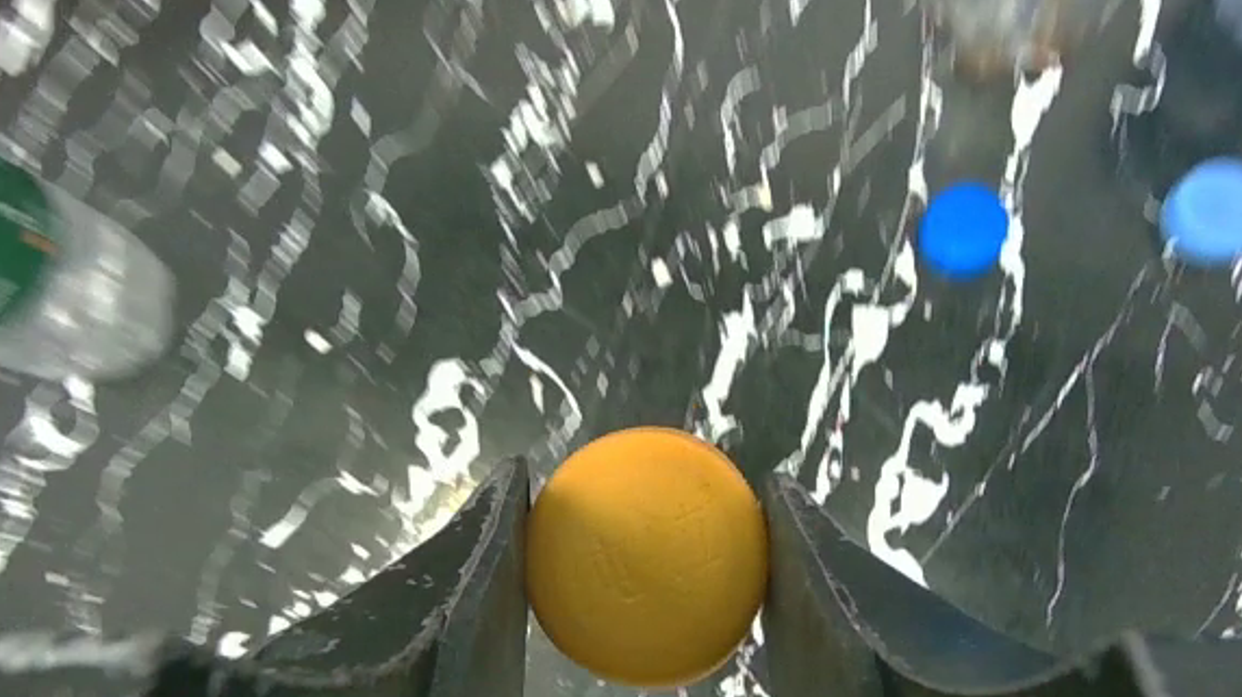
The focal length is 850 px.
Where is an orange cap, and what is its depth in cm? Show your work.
Position in the image: (645, 580)
Opposite edges: (649, 426), (649, 687)
Size in the image = 687 - 426 = 261 px
Real size ≈ 4.1 cm
Depth = focal length · real size / size in the image = 850 · 4.1 / 261 = 13.4 cm
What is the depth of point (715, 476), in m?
0.135
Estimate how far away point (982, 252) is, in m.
0.309
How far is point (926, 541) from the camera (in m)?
0.294
